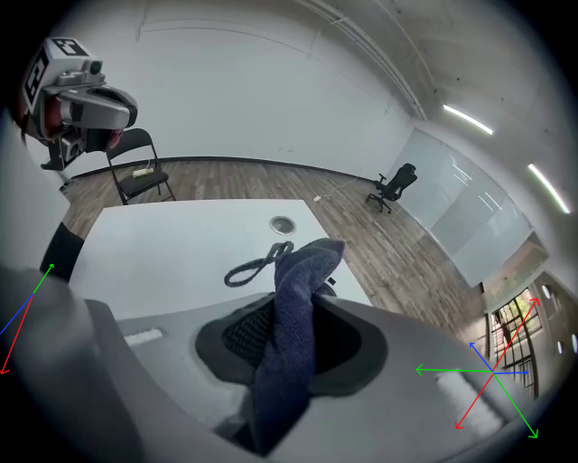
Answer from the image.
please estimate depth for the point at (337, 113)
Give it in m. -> 2.16m.
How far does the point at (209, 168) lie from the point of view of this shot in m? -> 1.92m.
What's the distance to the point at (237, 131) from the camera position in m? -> 1.95m.
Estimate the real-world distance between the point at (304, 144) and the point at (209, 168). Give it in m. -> 1.84m.
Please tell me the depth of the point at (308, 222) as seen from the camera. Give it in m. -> 0.37m.
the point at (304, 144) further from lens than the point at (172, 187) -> Yes.
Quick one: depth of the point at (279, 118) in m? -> 2.00m.
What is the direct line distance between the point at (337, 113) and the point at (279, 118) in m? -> 1.18m.
